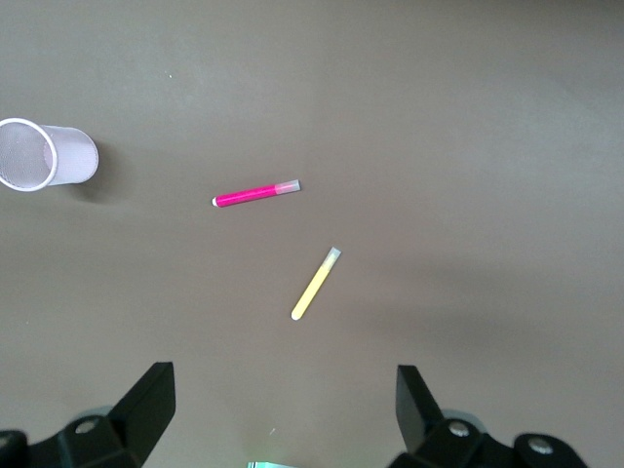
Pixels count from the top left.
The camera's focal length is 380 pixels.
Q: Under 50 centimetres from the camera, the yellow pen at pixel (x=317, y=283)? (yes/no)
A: No.
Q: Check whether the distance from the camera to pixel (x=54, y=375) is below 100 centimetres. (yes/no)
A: Yes.
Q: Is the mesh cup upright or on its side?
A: On its side
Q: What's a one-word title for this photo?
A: Stationery
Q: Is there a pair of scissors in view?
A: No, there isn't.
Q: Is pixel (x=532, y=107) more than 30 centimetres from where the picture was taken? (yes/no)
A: Yes.
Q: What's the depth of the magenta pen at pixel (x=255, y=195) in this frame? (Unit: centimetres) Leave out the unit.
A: 56.9
